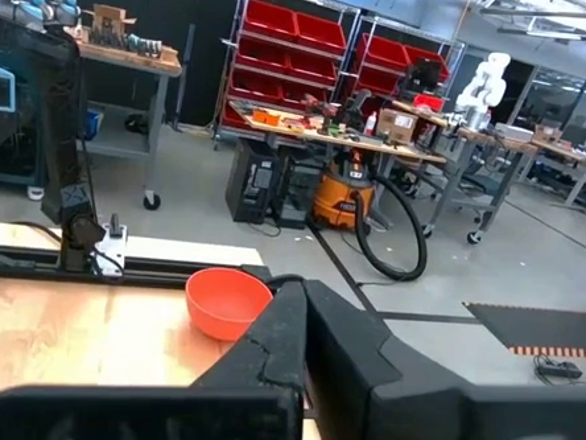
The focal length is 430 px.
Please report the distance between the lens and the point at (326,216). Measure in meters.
3.294 m
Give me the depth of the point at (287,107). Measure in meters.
3.990 m
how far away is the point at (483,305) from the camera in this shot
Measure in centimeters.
290.1 cm
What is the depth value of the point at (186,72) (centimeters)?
422.3 cm
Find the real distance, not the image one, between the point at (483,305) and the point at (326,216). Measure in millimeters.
1231 mm
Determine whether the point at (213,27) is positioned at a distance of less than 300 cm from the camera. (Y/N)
N
